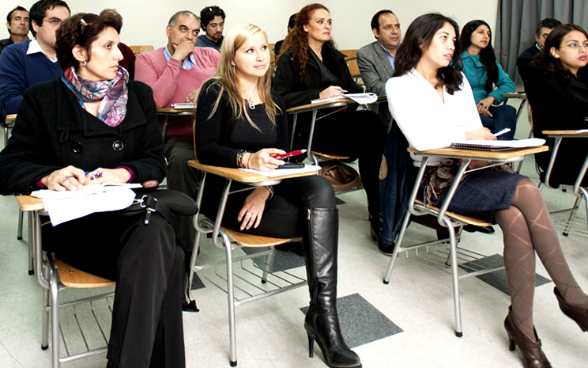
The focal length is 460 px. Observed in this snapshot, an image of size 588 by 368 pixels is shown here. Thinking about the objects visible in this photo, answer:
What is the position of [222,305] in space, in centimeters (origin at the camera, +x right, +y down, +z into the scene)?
(-28, 47, 180)

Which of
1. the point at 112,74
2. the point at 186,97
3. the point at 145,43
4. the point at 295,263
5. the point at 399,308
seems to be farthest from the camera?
the point at 145,43

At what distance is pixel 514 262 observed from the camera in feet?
5.10

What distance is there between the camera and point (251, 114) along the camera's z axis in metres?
1.77

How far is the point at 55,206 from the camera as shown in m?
1.06

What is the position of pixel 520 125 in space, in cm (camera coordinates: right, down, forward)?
(247, -64, 504)

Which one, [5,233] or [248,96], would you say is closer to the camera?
[248,96]

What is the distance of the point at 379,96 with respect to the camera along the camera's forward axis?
9.92 feet

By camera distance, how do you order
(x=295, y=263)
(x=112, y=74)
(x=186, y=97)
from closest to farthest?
(x=112, y=74)
(x=295, y=263)
(x=186, y=97)

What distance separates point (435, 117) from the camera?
1876 mm

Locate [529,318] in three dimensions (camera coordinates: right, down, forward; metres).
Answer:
(0.76, 0.43, 1.49)

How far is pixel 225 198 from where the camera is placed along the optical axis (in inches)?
58.2

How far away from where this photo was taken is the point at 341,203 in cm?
309

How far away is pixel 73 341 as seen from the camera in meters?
1.55

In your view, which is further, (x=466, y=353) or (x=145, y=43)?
(x=145, y=43)

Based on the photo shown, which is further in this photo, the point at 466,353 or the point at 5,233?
the point at 5,233

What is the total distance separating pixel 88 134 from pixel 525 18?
482cm

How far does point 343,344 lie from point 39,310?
1.15 meters

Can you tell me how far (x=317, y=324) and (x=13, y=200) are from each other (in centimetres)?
245

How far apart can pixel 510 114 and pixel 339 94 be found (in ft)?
4.82

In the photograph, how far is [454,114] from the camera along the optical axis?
2.01m

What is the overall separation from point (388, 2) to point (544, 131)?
14.5 feet

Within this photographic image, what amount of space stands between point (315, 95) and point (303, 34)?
0.52 metres
